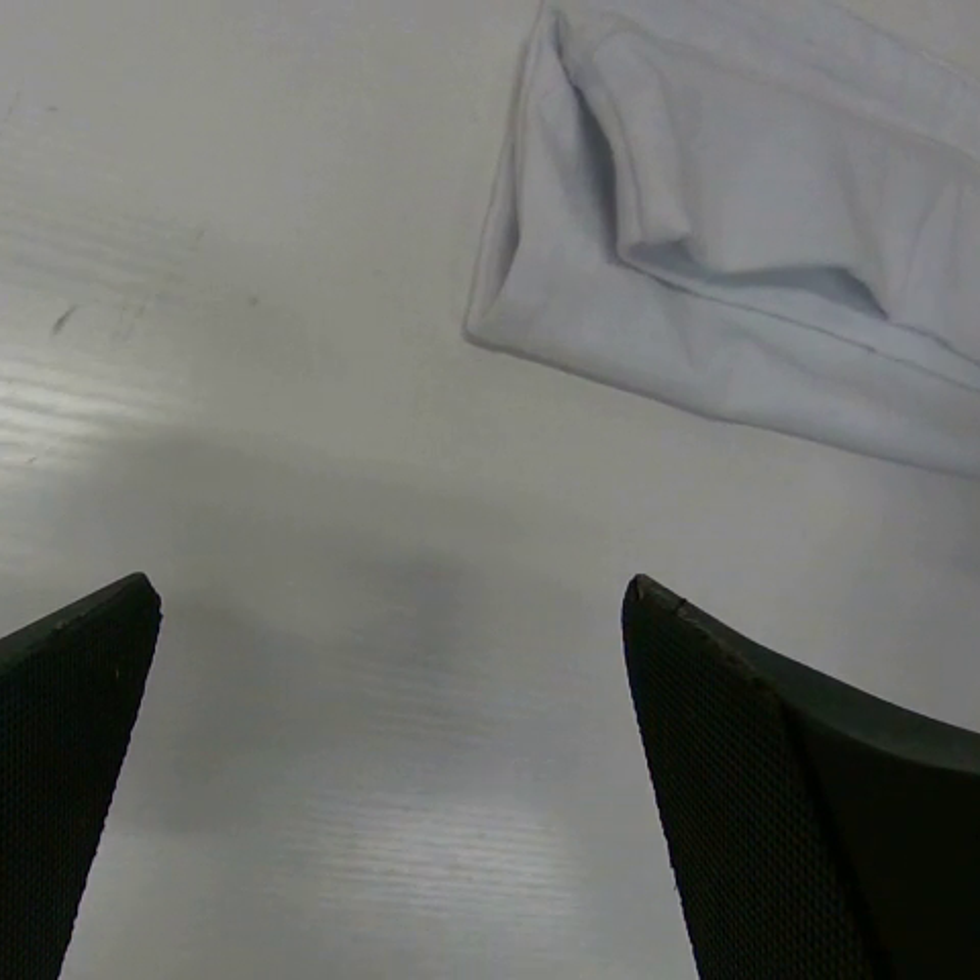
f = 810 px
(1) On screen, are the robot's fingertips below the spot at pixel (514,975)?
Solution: no
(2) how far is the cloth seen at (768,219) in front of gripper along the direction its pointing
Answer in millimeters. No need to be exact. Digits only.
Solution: 163
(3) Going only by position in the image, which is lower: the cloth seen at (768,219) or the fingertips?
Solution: the fingertips
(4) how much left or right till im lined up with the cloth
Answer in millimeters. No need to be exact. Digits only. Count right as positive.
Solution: +124
